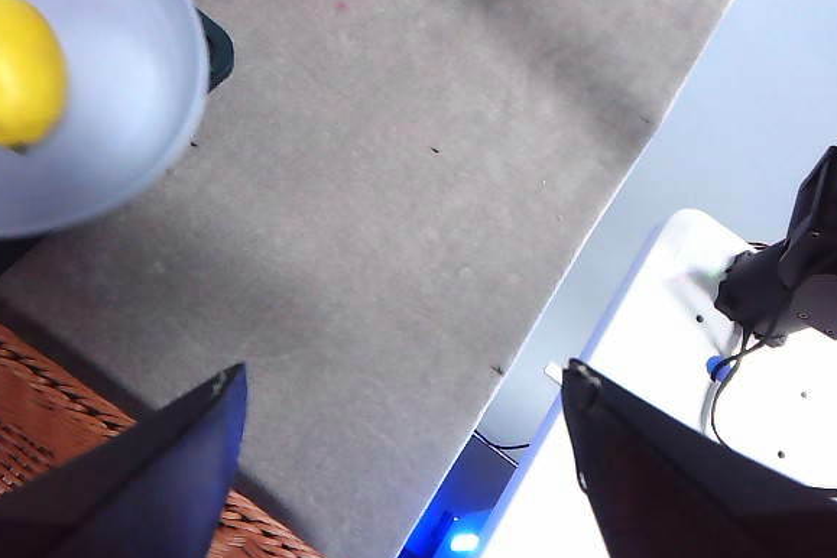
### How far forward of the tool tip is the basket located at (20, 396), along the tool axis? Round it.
16 centimeters

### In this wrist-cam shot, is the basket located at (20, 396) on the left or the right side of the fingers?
Left

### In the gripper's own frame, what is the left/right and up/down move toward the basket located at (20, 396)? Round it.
19 centimeters left, 11 centimeters down

